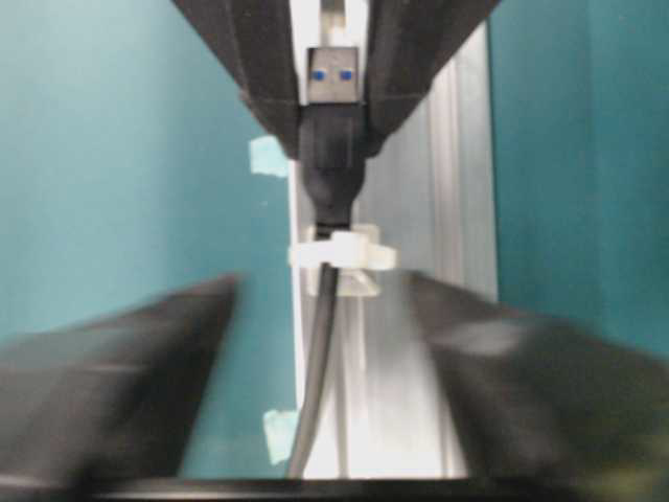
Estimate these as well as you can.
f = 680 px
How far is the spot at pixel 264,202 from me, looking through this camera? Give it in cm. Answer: 22.4
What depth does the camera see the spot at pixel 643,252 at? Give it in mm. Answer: 230
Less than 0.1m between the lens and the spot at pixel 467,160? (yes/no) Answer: no
